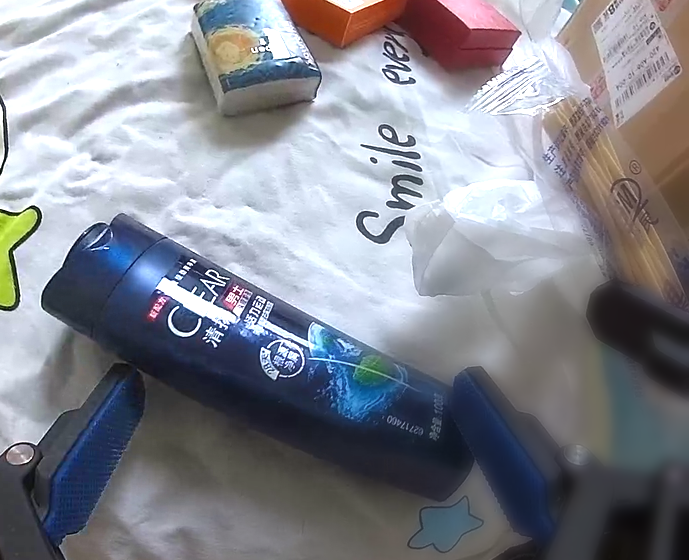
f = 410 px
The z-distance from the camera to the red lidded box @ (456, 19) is twenty centimetres.
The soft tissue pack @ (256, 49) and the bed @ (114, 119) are seven centimetres apart.
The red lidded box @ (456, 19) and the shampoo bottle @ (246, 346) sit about twenty-two centimetres from each other.
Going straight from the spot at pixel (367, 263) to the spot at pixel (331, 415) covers seven centimetres.
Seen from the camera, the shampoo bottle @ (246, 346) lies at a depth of ten centimetres.
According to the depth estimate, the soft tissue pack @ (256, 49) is fifteen centimetres from the camera.
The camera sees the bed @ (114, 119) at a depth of fourteen centimetres.
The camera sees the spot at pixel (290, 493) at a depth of twelve centimetres.
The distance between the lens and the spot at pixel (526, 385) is seventeen centimetres.
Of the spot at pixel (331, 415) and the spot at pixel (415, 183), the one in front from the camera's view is the spot at pixel (331, 415).
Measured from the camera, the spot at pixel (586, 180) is nine centimetres away.
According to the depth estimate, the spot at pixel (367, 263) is sixteen centimetres from the camera.
